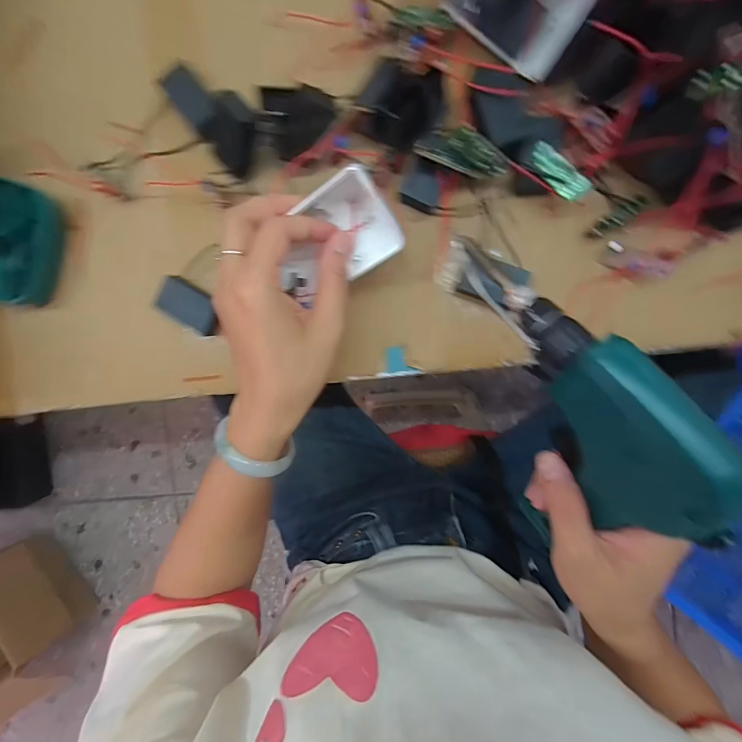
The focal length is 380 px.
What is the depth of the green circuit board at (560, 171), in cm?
25.9
